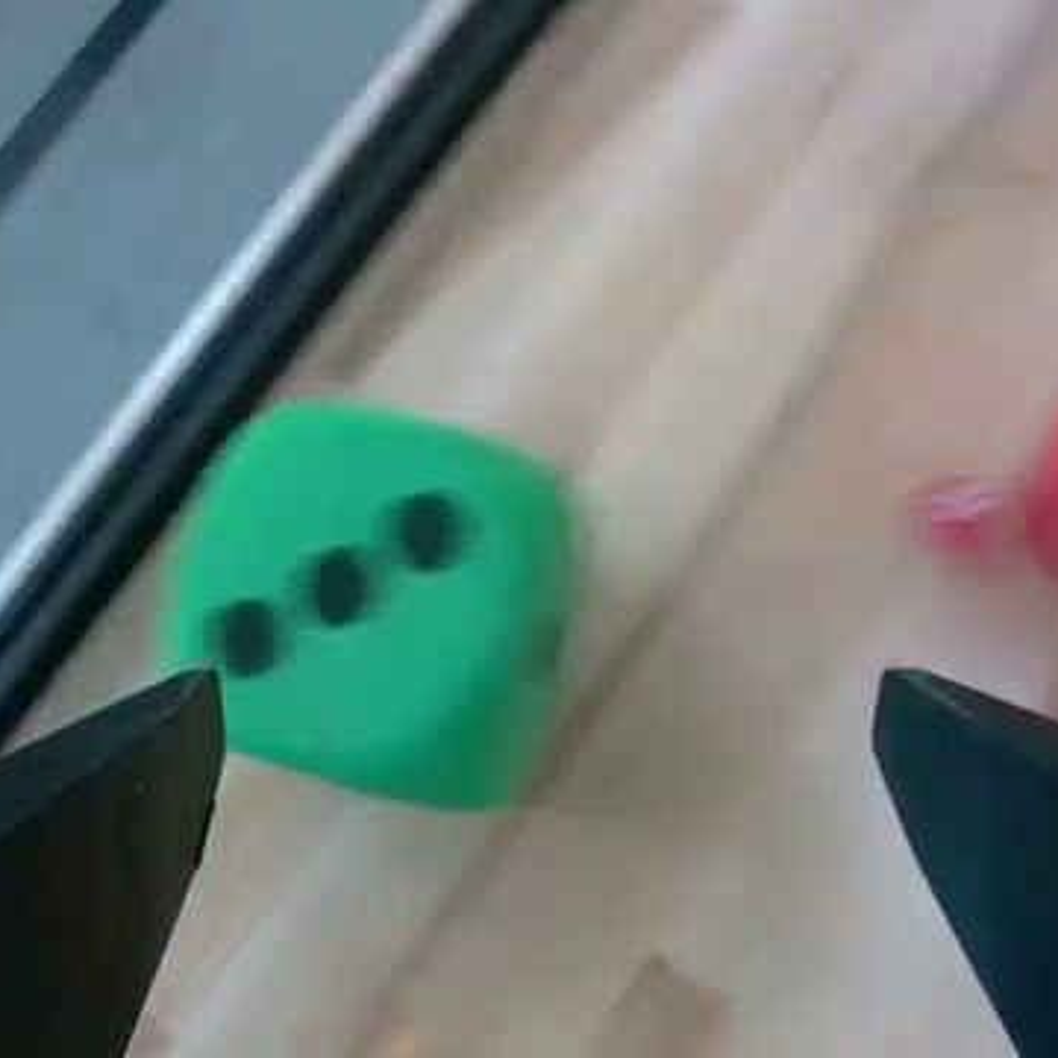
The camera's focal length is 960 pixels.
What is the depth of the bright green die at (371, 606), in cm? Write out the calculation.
True size ≈ 7.6 cm
Edge pixels: (329, 778), (418, 422)
Size in the image = √((418 - 329)² + (778 - 422)²) = 367 px
Distance = focal length × true size / size in the image = 960 × 7.6 / 367 = 19.9 cm
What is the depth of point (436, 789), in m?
0.191
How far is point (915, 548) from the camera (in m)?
0.250
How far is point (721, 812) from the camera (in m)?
0.245
